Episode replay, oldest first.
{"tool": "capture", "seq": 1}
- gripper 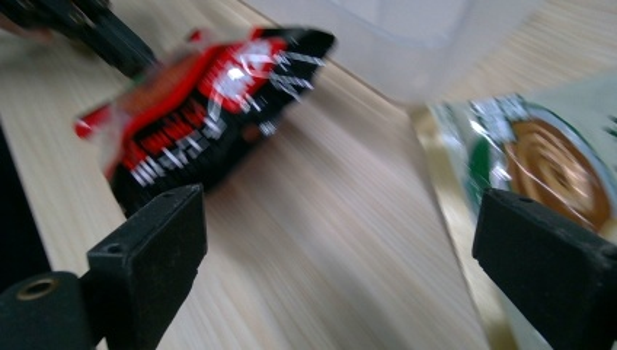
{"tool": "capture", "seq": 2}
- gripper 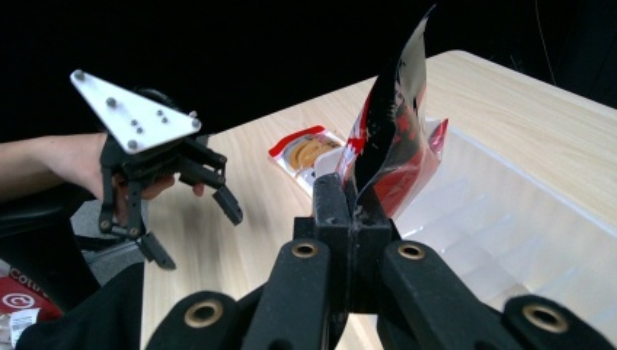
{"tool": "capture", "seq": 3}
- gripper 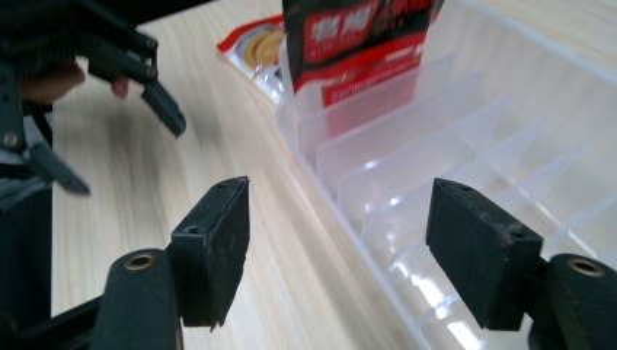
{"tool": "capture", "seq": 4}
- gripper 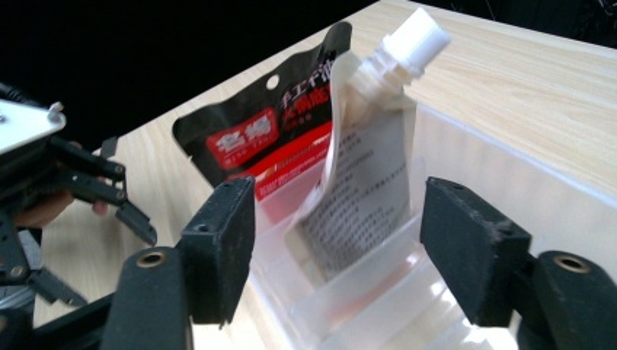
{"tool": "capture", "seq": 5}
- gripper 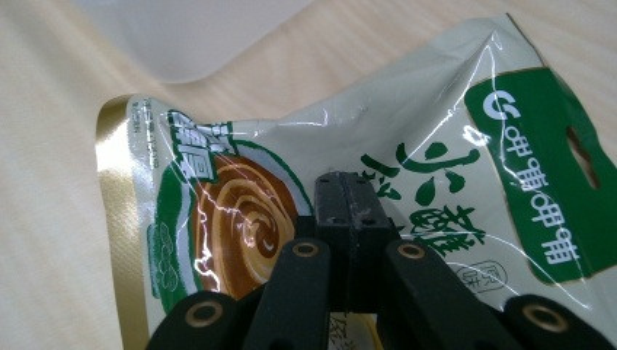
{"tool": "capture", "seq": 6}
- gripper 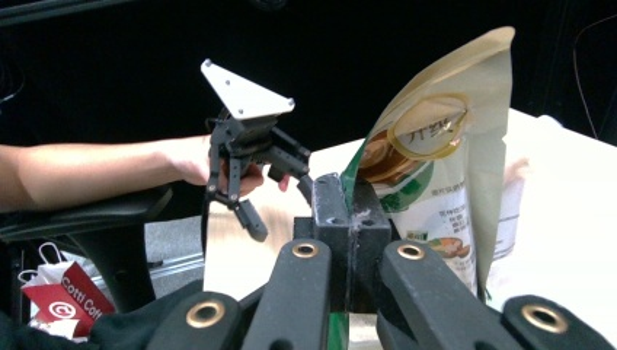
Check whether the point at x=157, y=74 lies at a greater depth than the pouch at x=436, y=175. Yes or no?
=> yes
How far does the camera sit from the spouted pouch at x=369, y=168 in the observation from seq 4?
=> Somewhere near 158 millimetres.
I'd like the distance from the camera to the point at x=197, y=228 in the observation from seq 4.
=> The camera is 68 millimetres from the point at x=197, y=228 in the observation from seq 4.
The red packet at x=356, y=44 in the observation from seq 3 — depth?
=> Looks like 183 millimetres.
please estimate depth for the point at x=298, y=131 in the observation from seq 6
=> The point at x=298, y=131 in the observation from seq 6 sits about 1184 millimetres away.
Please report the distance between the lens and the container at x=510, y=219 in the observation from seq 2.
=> That's 251 millimetres.
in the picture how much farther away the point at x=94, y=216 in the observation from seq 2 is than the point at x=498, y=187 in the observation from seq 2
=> The point at x=94, y=216 in the observation from seq 2 is farther by 1158 millimetres.
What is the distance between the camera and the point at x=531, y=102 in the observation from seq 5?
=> It's about 119 millimetres away.
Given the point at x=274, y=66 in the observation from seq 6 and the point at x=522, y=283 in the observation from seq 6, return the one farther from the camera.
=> Probably the point at x=274, y=66 in the observation from seq 6.
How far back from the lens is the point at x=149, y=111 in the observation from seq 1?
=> Roughly 158 millimetres from the viewpoint.
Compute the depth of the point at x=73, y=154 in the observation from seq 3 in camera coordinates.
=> Approximately 288 millimetres.
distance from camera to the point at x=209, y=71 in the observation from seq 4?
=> Looks like 949 millimetres.
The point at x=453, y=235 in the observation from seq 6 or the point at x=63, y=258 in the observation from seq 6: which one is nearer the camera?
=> The point at x=453, y=235 in the observation from seq 6 is in front.
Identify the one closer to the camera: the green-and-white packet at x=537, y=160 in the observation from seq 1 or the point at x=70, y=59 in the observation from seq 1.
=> The green-and-white packet at x=537, y=160 in the observation from seq 1 is the nearer one.
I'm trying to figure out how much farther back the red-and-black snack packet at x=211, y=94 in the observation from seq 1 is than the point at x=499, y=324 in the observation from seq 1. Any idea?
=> 24 millimetres.
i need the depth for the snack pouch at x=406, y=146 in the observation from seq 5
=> 102 millimetres or so.
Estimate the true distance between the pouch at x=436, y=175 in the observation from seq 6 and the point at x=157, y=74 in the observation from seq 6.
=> Close to 1093 millimetres.
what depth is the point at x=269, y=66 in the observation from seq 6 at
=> 1058 millimetres, roughly.
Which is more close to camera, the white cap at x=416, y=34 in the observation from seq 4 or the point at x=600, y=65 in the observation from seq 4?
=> It's the white cap at x=416, y=34 in the observation from seq 4.
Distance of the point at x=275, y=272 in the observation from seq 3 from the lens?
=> I'd estimate 210 millimetres.
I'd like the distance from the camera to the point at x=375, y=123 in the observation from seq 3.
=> Its depth is about 197 millimetres.
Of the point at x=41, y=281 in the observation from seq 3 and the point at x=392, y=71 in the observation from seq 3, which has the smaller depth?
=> The point at x=392, y=71 in the observation from seq 3.
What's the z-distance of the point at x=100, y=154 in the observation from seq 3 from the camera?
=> 285 millimetres.
